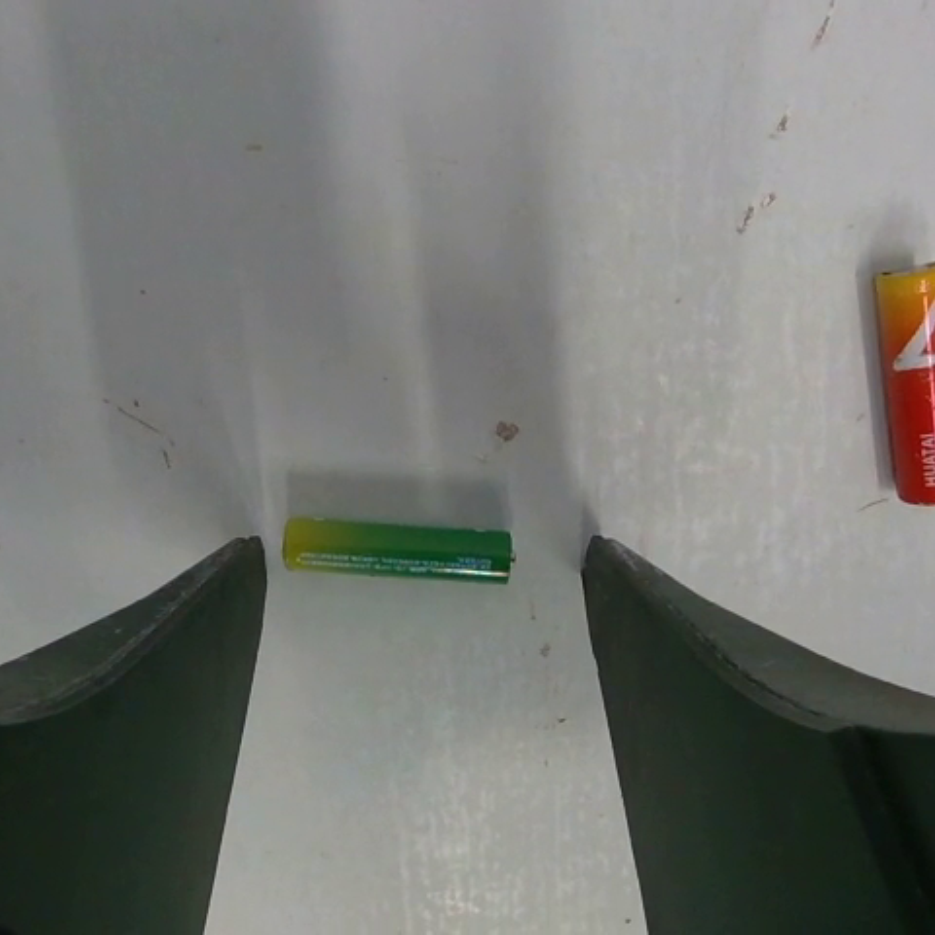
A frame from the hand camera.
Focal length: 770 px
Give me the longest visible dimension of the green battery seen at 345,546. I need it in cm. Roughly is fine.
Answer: A ruler laid along the green battery seen at 345,546 would read about 4 cm.
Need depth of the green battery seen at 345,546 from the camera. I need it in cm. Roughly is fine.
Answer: Looking through the camera, the green battery seen at 345,546 is about 15 cm away.
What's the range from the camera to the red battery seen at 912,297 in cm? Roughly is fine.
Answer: From the lens, the red battery seen at 912,297 is about 13 cm away.
